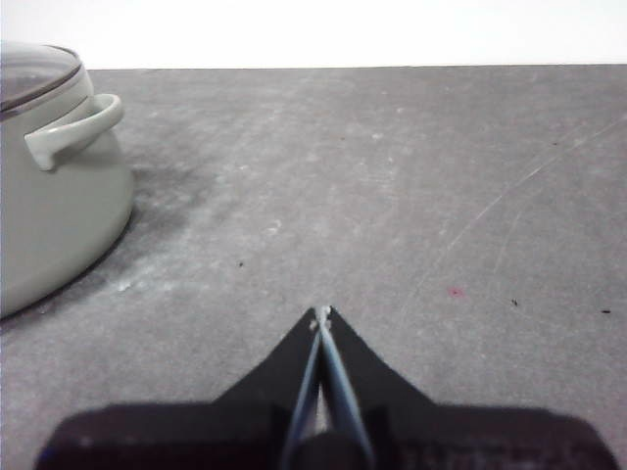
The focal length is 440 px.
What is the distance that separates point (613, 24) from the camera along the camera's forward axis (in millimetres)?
620

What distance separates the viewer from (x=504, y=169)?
1.386ft

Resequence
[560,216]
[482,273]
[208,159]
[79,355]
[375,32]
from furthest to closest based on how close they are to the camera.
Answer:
[375,32] > [208,159] > [560,216] > [482,273] > [79,355]

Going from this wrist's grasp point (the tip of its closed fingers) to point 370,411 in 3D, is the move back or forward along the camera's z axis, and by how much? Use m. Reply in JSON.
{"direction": "back", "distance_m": 0.063}

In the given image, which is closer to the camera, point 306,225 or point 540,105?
point 306,225

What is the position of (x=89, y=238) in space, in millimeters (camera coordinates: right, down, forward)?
(-166, 3, 318)

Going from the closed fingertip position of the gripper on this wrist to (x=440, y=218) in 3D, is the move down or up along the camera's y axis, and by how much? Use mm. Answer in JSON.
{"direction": "up", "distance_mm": 38}

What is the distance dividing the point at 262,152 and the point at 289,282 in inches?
8.98

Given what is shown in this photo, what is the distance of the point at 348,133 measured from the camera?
524mm

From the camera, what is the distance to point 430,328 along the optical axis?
27.3 cm

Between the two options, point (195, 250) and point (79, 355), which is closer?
point (79, 355)

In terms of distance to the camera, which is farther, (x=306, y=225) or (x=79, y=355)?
(x=306, y=225)

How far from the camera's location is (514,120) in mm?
513

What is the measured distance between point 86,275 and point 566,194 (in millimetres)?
399

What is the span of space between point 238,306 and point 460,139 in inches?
12.52

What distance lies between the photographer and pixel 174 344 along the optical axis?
281 millimetres

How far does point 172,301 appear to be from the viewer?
313 millimetres

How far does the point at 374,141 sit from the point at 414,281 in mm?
236

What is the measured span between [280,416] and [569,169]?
42.8 centimetres

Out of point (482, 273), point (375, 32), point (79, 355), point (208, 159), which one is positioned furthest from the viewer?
point (375, 32)

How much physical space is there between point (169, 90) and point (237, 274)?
1.647 ft

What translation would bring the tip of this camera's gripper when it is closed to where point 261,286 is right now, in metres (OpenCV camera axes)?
(-0.043, 0.012, 0.184)

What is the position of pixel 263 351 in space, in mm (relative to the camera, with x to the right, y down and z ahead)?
(-36, 72, 271)

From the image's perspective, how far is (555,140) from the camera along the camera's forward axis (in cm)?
46.4

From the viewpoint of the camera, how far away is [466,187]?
40.3cm

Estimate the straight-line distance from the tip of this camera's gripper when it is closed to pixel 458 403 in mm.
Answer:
137

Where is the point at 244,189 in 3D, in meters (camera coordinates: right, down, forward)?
(-0.076, -0.044, 0.435)
